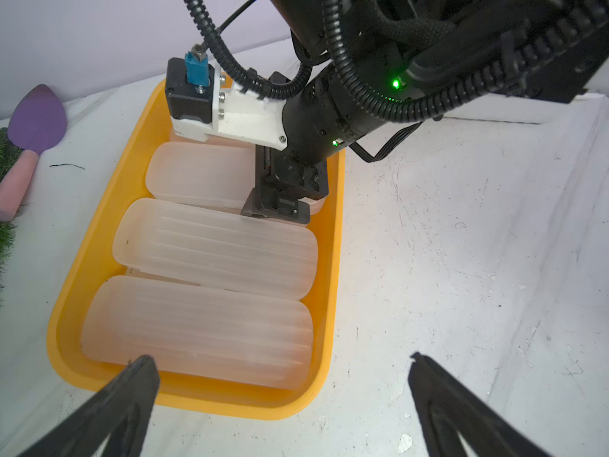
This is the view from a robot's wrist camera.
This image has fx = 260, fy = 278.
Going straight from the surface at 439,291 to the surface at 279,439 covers 0.24 metres.
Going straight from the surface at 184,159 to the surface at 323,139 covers 0.20 metres.
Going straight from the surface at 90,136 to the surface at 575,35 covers 0.50 metres.
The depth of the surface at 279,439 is 0.26 metres.
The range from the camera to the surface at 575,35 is 0.10 metres.
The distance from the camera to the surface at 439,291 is 0.33 metres.
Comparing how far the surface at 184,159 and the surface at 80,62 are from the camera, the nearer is the surface at 184,159.
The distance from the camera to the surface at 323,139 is 0.20 metres.
